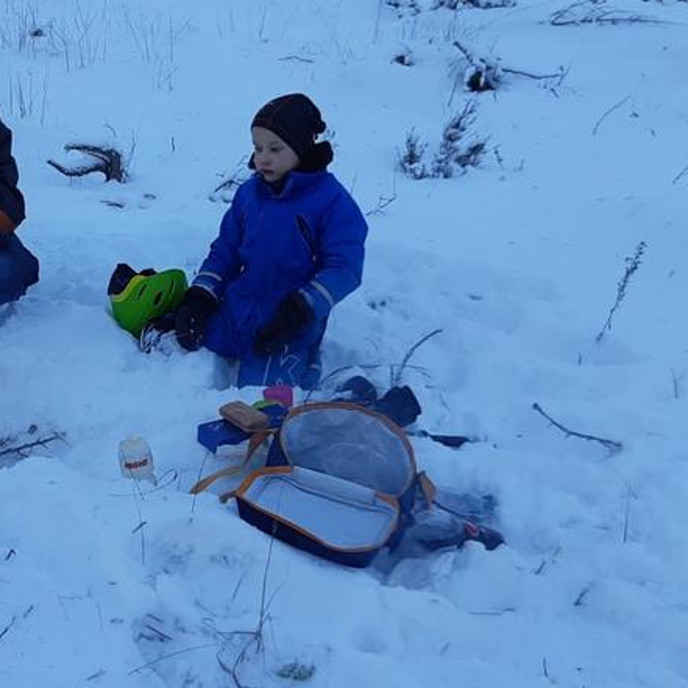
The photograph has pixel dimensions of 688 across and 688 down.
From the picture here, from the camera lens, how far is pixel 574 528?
3.23 metres

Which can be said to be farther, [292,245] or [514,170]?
[514,170]

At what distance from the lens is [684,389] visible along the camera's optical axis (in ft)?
12.9

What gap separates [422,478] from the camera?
10.6 ft

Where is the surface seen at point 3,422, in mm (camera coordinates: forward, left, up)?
(3658, 1272, -297)

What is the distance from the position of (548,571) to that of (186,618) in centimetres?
104

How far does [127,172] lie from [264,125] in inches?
86.0

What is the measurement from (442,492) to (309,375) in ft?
2.64

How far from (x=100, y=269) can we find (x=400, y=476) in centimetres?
196

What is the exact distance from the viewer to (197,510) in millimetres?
2934

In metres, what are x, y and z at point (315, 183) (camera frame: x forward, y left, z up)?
(3.82, 0.11, 0.61)

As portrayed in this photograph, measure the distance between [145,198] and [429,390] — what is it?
2171 mm

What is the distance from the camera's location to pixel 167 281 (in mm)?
4012

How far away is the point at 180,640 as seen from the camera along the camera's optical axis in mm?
2512

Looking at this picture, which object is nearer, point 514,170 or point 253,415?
point 253,415

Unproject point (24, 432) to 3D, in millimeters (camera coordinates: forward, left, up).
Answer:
(3585, 1168, -329)

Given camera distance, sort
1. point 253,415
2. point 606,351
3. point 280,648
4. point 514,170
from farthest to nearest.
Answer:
point 514,170 → point 606,351 → point 253,415 → point 280,648

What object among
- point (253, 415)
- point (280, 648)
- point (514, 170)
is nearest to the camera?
point (280, 648)

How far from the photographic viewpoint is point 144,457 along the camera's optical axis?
3.15 m

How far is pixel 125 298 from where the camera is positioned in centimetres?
401

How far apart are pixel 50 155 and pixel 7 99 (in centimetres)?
99

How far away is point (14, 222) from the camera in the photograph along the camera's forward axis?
3954 millimetres
